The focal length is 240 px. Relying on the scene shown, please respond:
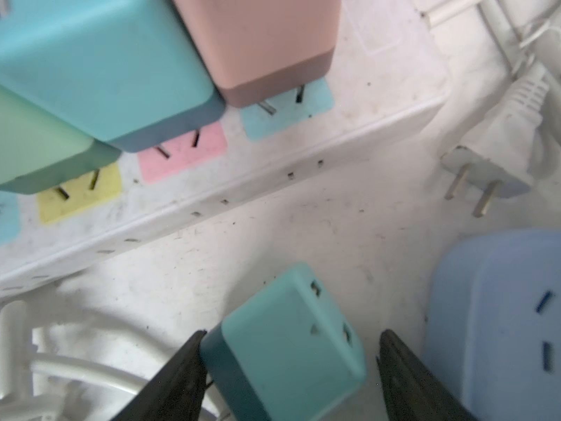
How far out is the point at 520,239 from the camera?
0.069 meters

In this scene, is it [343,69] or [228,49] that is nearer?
[228,49]

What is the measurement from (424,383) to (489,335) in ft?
0.080

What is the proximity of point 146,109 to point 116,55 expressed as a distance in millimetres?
18

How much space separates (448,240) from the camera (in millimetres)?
99

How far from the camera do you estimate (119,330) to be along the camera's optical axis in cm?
11.6

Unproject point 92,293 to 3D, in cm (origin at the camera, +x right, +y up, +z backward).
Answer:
(-9.0, -3.7, -12.0)

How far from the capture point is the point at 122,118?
2.84 inches

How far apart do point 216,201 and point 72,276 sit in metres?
0.087

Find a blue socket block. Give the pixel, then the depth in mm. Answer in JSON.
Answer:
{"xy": [542, 321], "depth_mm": 65}

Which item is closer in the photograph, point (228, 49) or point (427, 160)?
point (228, 49)

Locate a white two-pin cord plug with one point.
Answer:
(487, 174)

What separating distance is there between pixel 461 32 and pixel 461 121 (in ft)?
0.148

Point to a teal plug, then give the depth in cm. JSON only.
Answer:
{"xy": [287, 349], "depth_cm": 7.4}

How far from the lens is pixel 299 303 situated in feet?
0.247

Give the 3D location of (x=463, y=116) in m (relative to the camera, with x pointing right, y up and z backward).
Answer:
(0.086, 0.041, -0.104)

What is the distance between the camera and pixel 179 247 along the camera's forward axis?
0.117 meters

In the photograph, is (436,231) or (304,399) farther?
(436,231)

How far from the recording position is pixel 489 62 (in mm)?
107

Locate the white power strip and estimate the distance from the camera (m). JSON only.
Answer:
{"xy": [251, 171], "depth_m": 0.086}

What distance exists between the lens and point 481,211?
9.1cm
